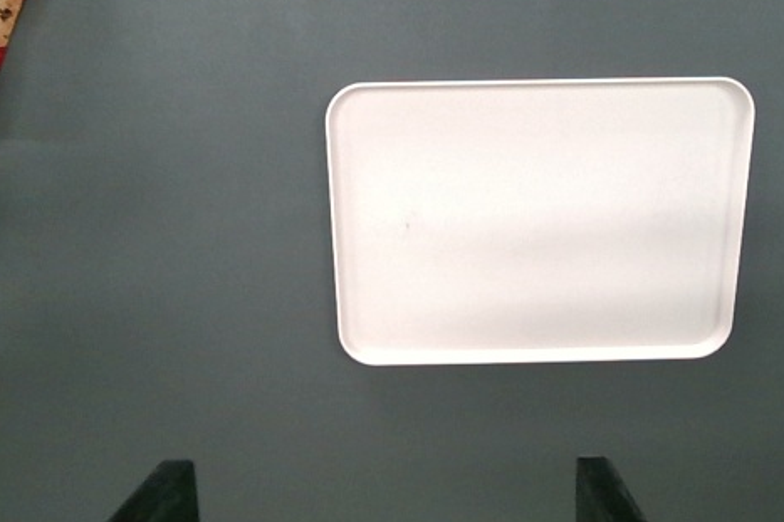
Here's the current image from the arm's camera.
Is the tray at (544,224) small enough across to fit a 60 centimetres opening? Yes
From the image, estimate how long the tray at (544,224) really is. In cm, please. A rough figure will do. 37 centimetres
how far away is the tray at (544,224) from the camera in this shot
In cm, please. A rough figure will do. 58 centimetres
